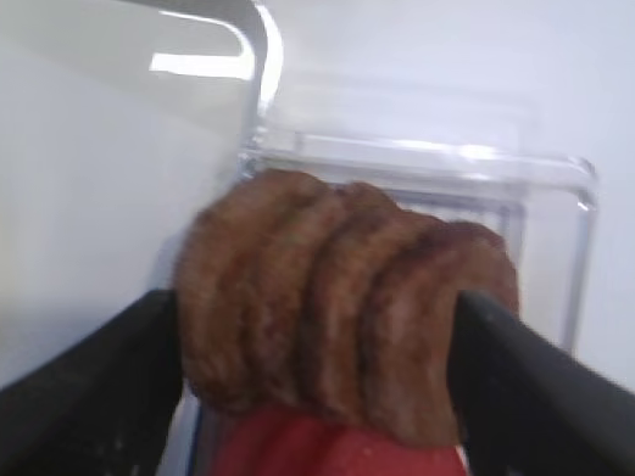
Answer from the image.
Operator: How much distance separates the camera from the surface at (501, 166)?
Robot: about 26.6 centimeters
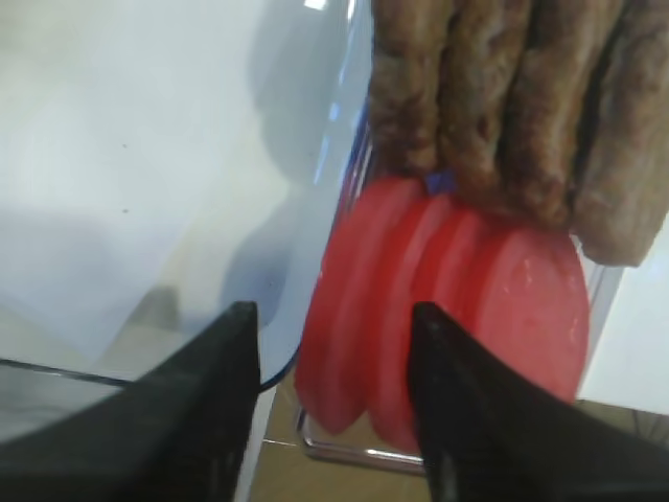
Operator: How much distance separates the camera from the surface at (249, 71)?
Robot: about 17.5 centimeters
